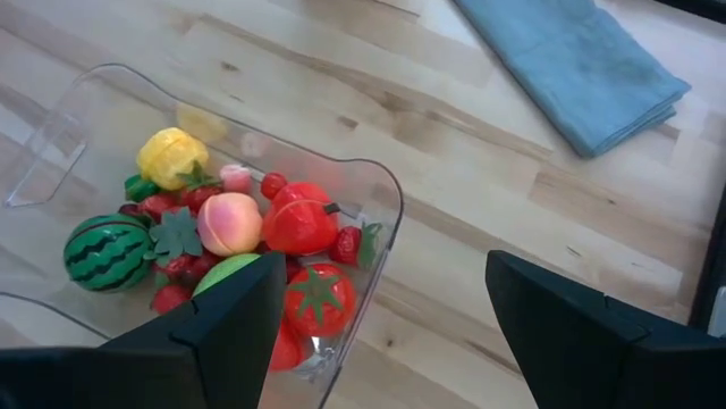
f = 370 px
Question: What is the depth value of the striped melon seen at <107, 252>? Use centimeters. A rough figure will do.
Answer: ~27 centimeters

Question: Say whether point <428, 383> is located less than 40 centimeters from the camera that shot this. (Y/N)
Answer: Y

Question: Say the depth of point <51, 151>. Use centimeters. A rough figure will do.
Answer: ~37 centimeters

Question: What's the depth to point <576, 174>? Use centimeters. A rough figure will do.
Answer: ~34 centimeters

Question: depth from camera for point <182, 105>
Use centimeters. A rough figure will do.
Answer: ~38 centimeters

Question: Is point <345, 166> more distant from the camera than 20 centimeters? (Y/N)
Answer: Y

